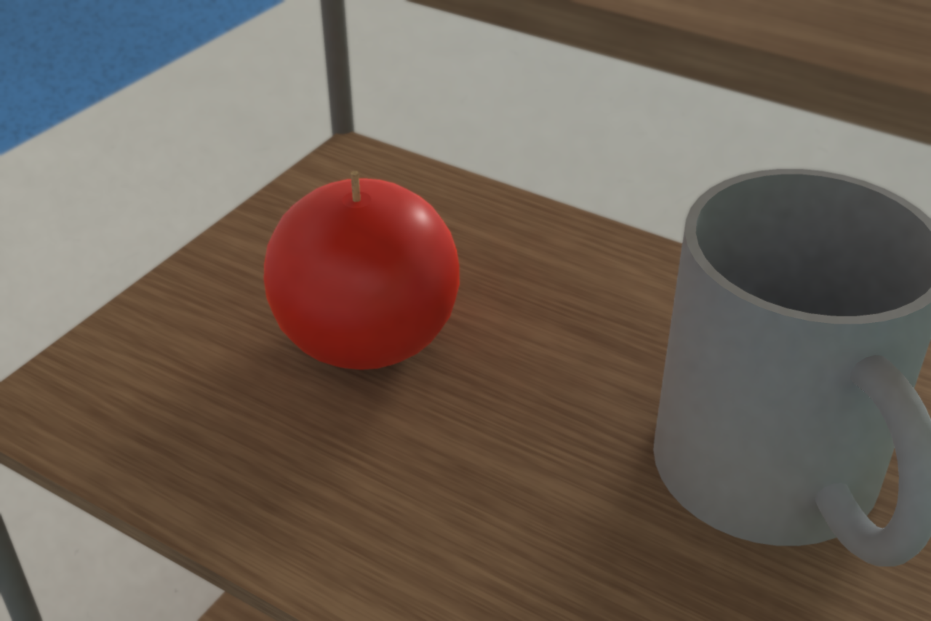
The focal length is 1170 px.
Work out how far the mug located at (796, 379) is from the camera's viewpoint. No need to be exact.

30 centimeters

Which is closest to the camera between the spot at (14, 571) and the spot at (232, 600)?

the spot at (14, 571)

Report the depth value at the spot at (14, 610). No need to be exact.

44 centimeters

